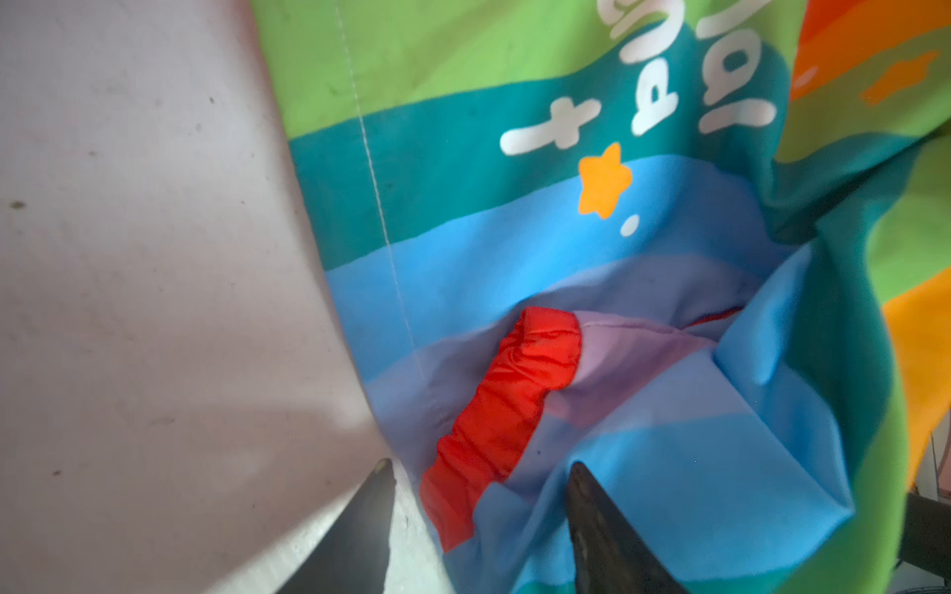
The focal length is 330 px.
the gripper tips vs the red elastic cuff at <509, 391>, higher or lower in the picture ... Lower.
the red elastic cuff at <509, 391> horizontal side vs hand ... Right.
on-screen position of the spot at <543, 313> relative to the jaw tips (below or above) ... Above.
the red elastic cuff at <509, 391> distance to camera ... 4.2 inches.
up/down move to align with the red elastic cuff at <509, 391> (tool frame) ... 0.5 inches up.
